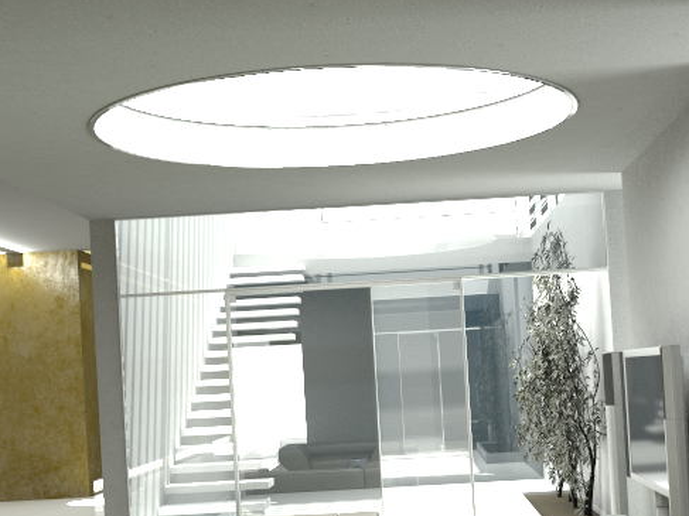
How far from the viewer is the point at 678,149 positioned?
676 centimetres

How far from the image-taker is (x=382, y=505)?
9.28 m

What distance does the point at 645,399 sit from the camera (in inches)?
268

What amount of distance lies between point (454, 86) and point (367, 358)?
9.73ft

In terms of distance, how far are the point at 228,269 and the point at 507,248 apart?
2112 mm

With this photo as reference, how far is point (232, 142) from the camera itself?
7.53m

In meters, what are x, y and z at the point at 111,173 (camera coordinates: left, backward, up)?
(1.39, -7.61, 0.50)

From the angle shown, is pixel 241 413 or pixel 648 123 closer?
pixel 648 123

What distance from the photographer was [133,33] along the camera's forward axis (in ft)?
15.3

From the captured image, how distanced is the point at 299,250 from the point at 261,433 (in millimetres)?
1405

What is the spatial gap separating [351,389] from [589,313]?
2386 millimetres

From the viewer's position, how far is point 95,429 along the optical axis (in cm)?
1717

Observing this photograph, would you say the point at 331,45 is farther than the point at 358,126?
No

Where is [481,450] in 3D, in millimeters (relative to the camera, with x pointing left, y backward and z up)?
(-1698, -15349, -2379)

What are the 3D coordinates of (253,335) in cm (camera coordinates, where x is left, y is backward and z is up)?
(68, -946, -59)

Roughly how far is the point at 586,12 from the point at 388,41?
78cm

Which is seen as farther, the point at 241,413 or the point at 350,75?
the point at 241,413

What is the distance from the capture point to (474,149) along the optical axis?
290 inches

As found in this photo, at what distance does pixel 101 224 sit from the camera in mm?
9642

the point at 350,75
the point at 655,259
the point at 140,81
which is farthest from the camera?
the point at 655,259

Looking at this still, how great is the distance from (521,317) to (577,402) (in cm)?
576

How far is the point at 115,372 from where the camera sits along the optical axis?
9539 millimetres

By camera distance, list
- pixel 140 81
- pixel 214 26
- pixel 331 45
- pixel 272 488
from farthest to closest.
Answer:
1. pixel 272 488
2. pixel 140 81
3. pixel 331 45
4. pixel 214 26
